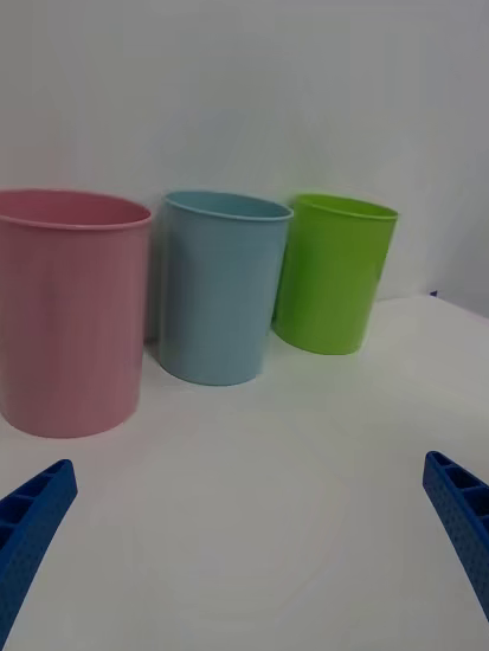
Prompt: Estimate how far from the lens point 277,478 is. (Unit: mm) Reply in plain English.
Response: The range from the camera to point 277,478 is 450 mm.

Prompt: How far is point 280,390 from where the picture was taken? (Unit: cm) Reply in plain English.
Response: In this image, the depth of point 280,390 is roughly 61.8 cm.

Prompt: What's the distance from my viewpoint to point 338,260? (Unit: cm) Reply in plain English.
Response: The estimated depth of point 338,260 from the camera is 66.8 cm.

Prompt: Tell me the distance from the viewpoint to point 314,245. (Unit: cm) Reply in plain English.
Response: From the viewpoint of this photo, point 314,245 is 67.5 cm away.

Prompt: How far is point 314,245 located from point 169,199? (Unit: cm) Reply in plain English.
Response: Straight-line distance, point 314,245 to point 169,199: 21.3 cm.

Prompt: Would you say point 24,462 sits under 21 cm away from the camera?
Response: no

